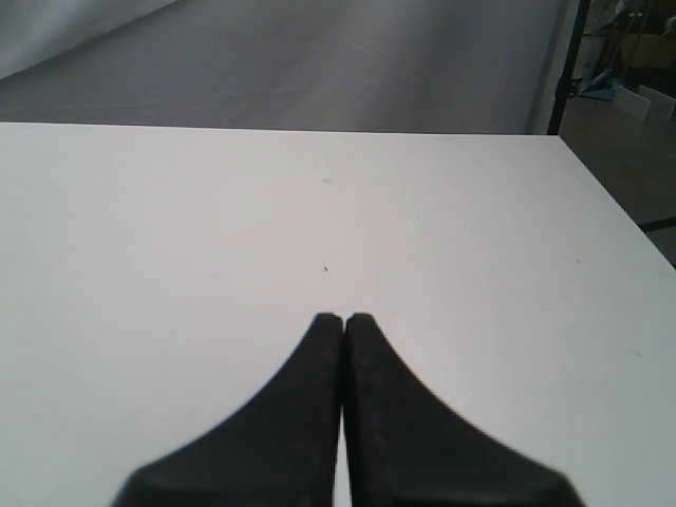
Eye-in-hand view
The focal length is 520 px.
Q: camera to the point at (x=111, y=96) distance pls
A: 1119 mm.
Q: Please compute the straight-line distance between the point at (x=367, y=102) and the point at (x=607, y=361).
A: 894 mm.
Q: What distance is the point at (x=600, y=77) from the camera at?
A: 3151 mm.
Q: I'd like to know the distance between the point at (x=52, y=107) and the point at (x=325, y=40).
A: 598 mm.
Q: The point at (x=607, y=361) or the point at (x=325, y=40), which one's closer?
A: The point at (x=607, y=361).
